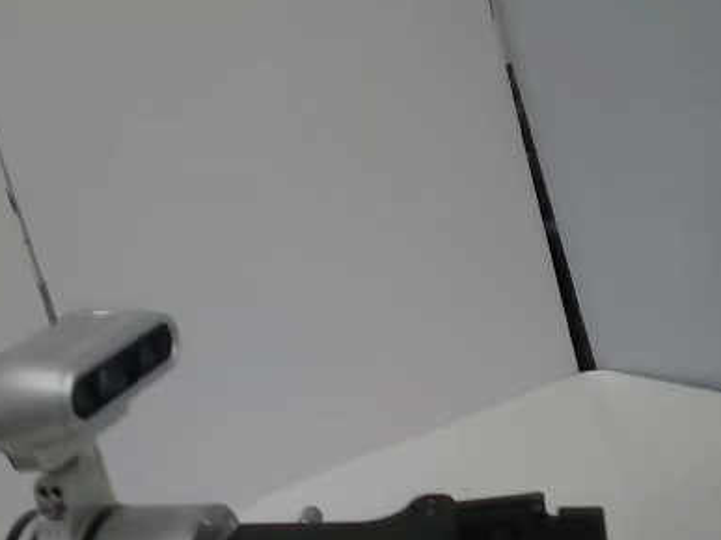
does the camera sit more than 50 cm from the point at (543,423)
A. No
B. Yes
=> B.
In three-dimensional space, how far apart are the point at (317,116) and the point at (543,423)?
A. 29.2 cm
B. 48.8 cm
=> A.
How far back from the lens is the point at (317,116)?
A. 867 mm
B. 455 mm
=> A.
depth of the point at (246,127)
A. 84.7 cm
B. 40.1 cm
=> A.
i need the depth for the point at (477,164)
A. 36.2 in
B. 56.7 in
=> A.
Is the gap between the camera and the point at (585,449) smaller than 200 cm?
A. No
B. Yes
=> B.
